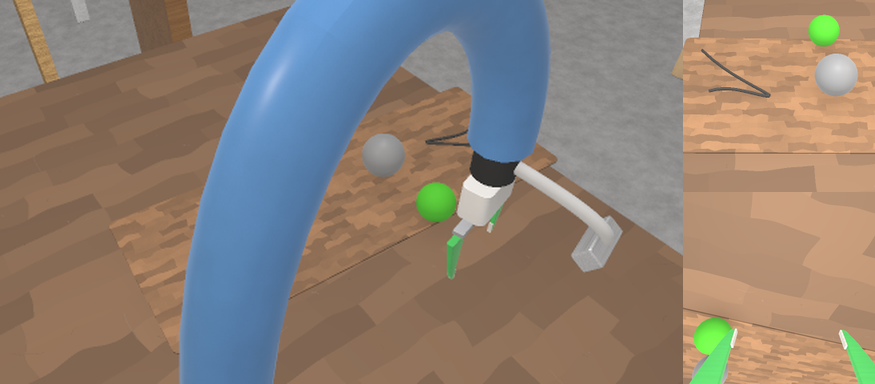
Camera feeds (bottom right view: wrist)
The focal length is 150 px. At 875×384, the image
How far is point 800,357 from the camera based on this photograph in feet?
1.123

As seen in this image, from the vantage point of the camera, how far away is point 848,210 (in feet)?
0.544

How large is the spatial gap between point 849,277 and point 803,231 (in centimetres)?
9.7

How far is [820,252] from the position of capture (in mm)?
196

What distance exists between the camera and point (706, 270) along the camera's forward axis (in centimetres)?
21.4

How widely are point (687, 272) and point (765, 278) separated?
109 millimetres

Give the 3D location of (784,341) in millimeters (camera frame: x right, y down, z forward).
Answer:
(11, 106, 307)

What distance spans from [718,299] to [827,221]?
0.191 metres

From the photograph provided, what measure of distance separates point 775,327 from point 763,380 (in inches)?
8.42

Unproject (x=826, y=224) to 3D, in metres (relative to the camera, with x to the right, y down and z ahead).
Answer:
(0.054, -0.073, 0.175)

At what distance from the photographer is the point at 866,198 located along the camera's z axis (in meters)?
0.159

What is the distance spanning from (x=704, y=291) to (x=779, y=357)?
0.215 meters

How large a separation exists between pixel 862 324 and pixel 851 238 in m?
0.171

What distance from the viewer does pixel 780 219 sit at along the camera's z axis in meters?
0.173

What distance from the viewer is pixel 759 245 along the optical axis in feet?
0.628

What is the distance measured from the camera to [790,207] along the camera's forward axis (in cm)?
16.6

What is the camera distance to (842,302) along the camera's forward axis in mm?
246

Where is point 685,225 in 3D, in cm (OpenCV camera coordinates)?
(-10.8, -7.2, 17.9)
